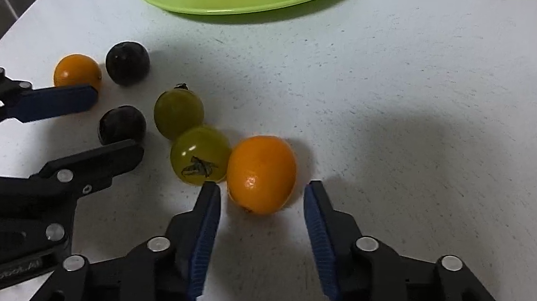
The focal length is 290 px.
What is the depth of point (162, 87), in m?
0.179
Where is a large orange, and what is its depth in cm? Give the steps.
Location: (261, 174)
Opposite edges: (261, 136), (261, 214)
Apparent size = 214 - 136 = 78 px
Real size ≈ 3.3 cm
Distance from the camera = focal length × real size / apparent size = 290 × 3.3 / 78 = 12.3 cm
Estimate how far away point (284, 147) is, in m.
0.122
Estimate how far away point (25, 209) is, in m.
0.077
